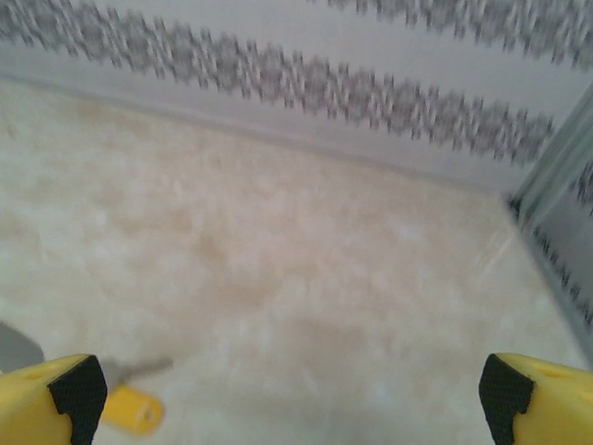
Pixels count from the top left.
**Question:** Seen from the camera, which is farther off, the spot at (x=575, y=184) or the spot at (x=413, y=362)?
**Answer:** The spot at (x=575, y=184).

**Question:** Range to the spot at (x=51, y=66)?
**Answer:** 524 millimeters.

**Question:** Compare the spot at (x=551, y=223) with the spot at (x=360, y=314): which one is closer to the camera?
**Answer:** The spot at (x=360, y=314).

**Question:** Estimate the distance that separates the spot at (x=551, y=223) and the spot at (x=51, y=66).
**Answer:** 715 millimeters.

**Question:** From the spot at (x=575, y=184), how far is the spot at (x=496, y=90)?
**Answer:** 160 millimeters.

**Question:** How far off is the spot at (x=467, y=361) from the spot at (x=413, y=362)?
**Answer:** 48 millimeters.

